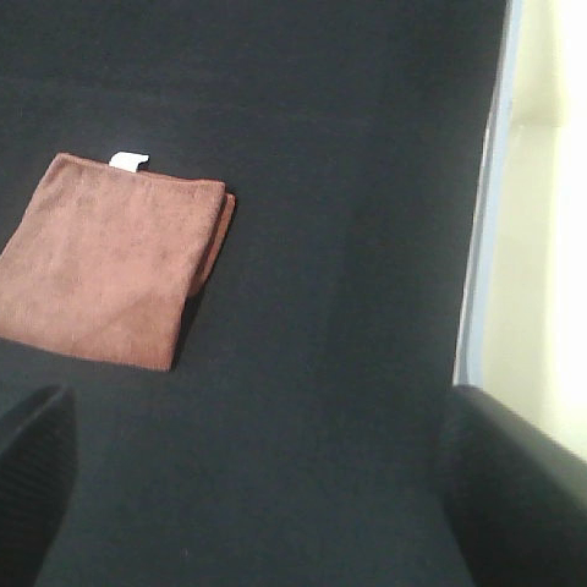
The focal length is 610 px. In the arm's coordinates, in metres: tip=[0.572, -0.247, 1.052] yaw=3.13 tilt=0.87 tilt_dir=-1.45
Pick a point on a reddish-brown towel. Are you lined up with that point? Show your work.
Reddish-brown towel: pixel (113, 245)
Spot straight below the gripper: (323, 550)
Offset right in the image ≈ -0.156 m
Offset up in the image ≈ 0.226 m
Image right, in the arm's axes = (cos(yaw), sin(yaw)) = (cos(3.13), sin(3.13)) = (-1.000, 0.012)
Image up, in the arm's axes = (-sin(yaw), cos(yaw)) = (-0.012, -1.000)
Move = offset right * image right + offset up * image up = -0.156 * (-1.000, 0.012) + 0.226 * (-0.012, -1.000) = (0.153, -0.228) m
Target = tip + move = (0.572, -0.247) + (0.153, -0.228) = (0.725, -0.475) m
Distance to move = sqrt(0.153^2 + (-0.228)^2) = 0.275 m
Lined up (within 0.02 m)? 0.275 >= 0.02, so no
